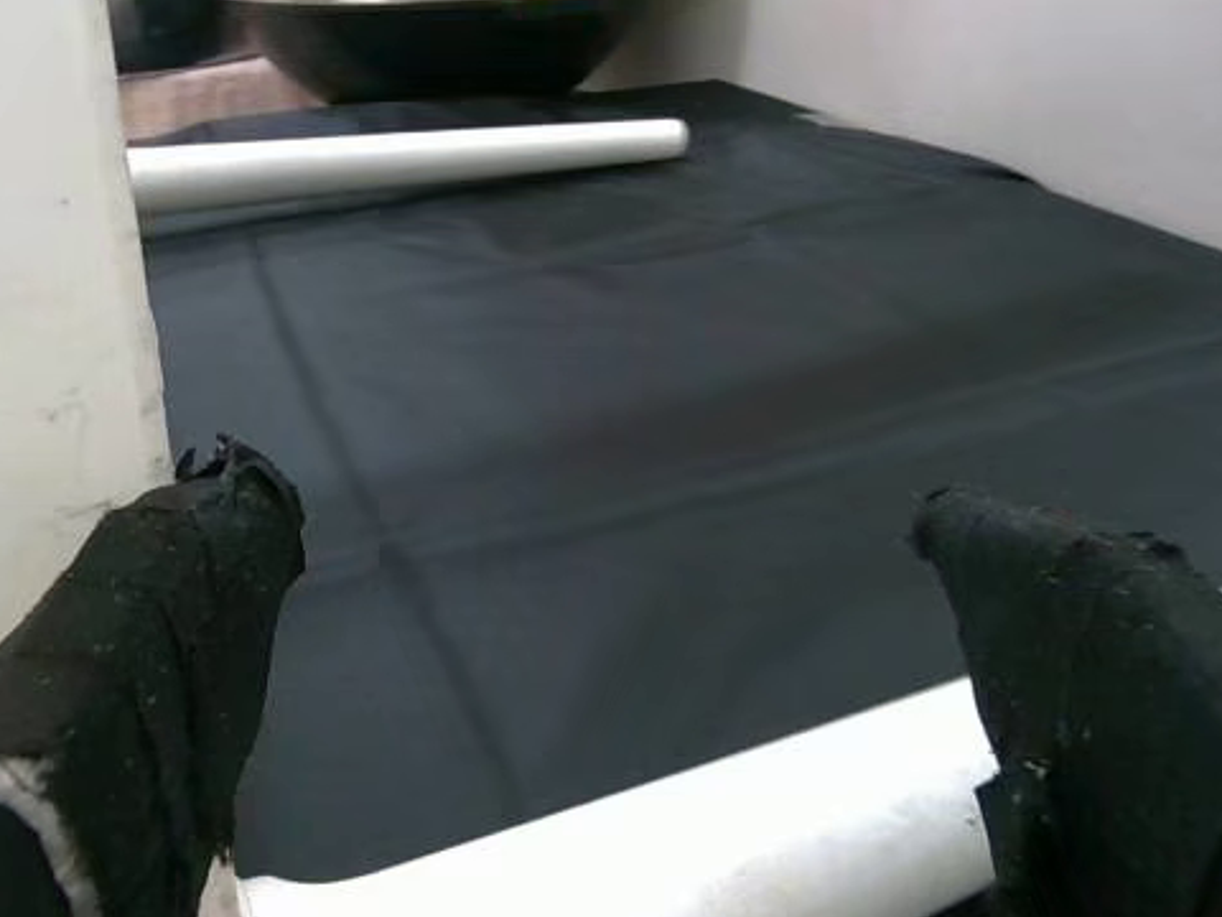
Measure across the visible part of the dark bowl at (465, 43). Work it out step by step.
Physical size ≈ 29.6 cm
Edge pixels: (250, 26), (605, 55)
Size in pixels = √((605 - 250)² + (55 - 26)²) = 356 px
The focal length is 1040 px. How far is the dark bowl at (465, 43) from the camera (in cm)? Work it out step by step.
Depth = focal length × physical size / size in pixels = 1040 × 29.6 / 356 = 86.5 cm
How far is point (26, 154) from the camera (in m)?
0.085
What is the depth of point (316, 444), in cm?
35.3
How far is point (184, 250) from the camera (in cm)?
53.9
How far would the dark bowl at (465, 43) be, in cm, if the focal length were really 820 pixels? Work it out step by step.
Depth = focal length × physical size / size in pixels = 820 × 29.6 / 356 = 68.2 cm
